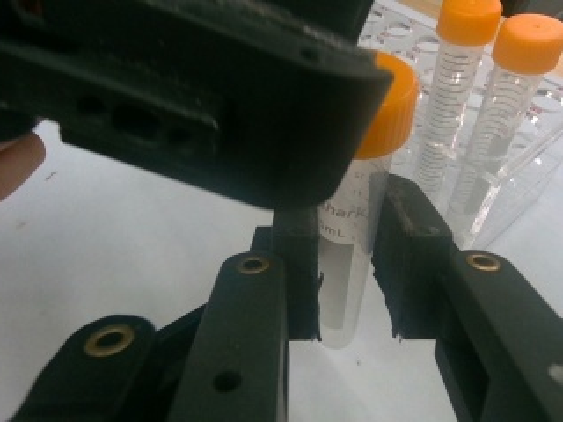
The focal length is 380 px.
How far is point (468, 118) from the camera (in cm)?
16.0
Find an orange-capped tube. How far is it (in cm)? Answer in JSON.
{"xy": [347, 213], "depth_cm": 7.8}
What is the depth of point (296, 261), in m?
0.075
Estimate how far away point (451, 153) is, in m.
0.166
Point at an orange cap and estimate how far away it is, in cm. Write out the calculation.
Position in the image: (532, 37)
Edges: (500, 33), (560, 55)
Span in the image = √((560 − 500)² + (55 − 33)²) = 64 px
Actual span ≈ 2.0 cm
Depth = focal length × actual span / span in the image = 380 × 2.0 / 64 = 11.9 cm
